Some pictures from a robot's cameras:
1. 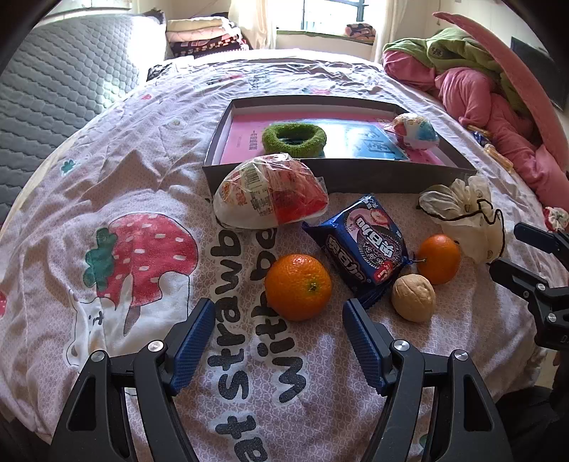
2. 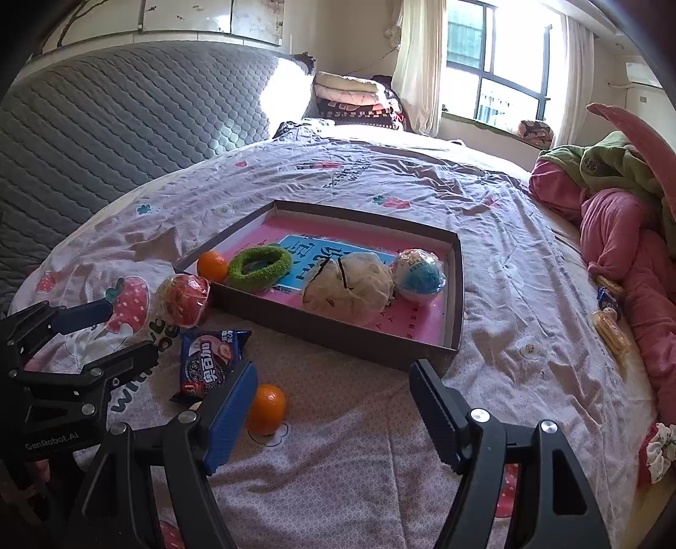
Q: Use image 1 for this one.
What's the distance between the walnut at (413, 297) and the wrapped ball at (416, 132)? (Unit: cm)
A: They're about 22.0 centimetres apart.
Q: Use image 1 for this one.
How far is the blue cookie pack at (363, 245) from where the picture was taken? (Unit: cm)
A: That's 13.2 centimetres.
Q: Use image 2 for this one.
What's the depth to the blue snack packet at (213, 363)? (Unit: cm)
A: Roughly 18.5 centimetres from the viewpoint.
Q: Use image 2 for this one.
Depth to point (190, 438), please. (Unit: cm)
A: It's 6.4 centimetres away.
